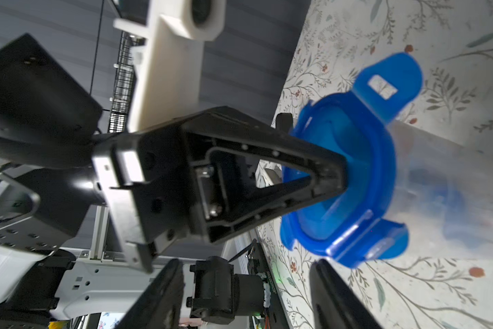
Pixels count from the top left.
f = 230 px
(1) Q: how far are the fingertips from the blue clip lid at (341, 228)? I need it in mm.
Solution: About 45 millimetres straight-line.
